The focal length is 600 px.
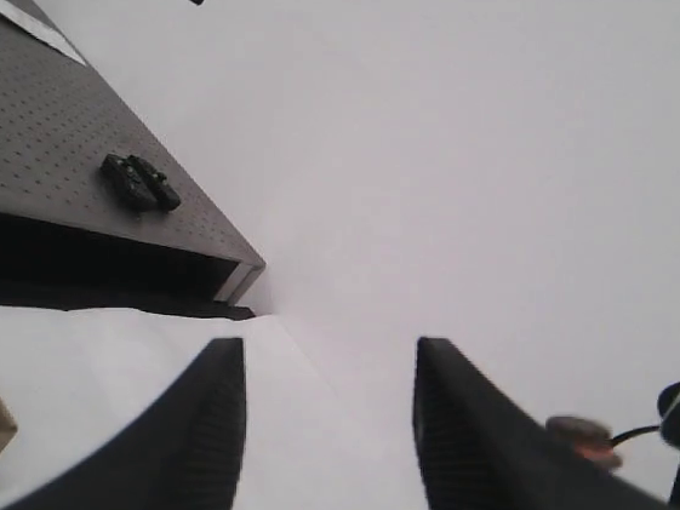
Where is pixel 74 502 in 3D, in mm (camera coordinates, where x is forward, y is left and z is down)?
(66, 29, 27)

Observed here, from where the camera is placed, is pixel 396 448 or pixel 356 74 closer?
pixel 396 448

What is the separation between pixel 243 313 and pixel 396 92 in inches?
15.54

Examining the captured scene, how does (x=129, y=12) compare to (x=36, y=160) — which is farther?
(x=129, y=12)

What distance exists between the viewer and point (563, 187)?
740 mm

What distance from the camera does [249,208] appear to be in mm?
962

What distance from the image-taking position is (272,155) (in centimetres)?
95.1

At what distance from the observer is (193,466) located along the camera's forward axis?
3.13 inches

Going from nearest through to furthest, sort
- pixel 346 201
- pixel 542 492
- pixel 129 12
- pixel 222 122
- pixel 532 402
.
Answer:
1. pixel 542 492
2. pixel 532 402
3. pixel 346 201
4. pixel 222 122
5. pixel 129 12

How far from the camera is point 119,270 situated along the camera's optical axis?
67.8cm

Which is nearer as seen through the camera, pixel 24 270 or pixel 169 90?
pixel 24 270

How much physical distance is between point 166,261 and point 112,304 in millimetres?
101

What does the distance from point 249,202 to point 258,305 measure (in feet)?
0.551

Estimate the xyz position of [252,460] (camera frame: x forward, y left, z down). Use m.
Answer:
(0.587, 0.084, 0.197)

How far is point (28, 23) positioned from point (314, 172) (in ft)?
2.020

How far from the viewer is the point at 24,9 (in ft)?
3.693

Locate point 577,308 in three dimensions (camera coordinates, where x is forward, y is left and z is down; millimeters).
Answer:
(716, -277, 61)

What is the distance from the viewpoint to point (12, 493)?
37.9 centimetres

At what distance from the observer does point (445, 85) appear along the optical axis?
2.710 ft

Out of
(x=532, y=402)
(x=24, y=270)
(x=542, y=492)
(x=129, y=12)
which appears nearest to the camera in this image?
(x=542, y=492)

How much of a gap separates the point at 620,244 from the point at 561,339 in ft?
0.424

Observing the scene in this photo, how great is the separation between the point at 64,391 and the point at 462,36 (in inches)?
26.07

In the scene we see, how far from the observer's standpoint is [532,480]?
2.83 inches
